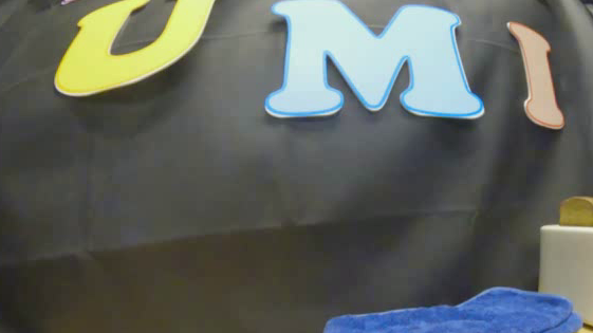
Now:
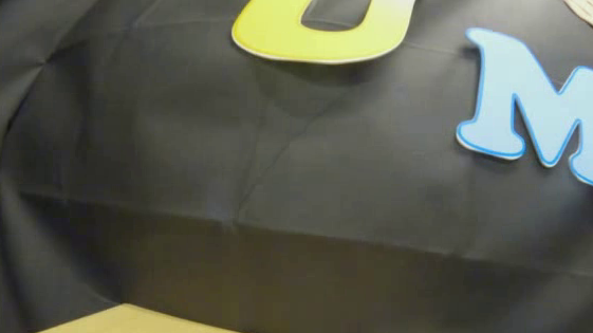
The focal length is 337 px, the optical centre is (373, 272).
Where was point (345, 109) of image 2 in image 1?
[160, 118]
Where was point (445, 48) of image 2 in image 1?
[254, 29]
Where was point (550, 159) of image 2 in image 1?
[375, 102]
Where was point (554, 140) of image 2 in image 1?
[378, 82]
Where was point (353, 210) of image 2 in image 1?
[182, 210]
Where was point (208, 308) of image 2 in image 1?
out of view
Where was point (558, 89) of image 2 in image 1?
[378, 33]
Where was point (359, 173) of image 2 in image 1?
[179, 173]
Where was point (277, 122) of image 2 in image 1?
[103, 148]
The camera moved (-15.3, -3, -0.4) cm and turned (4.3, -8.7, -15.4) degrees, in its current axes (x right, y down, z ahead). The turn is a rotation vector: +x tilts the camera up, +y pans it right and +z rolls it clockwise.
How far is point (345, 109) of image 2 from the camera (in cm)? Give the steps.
Match in image 1: (160, 118)
Lens distortion: too large to triangulate
Depth by eye ≈ 47.0 cm
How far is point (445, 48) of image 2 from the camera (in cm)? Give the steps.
Match in image 1: (254, 29)
Lens distortion: too large to triangulate
Depth by eye ≈ 47.5 cm
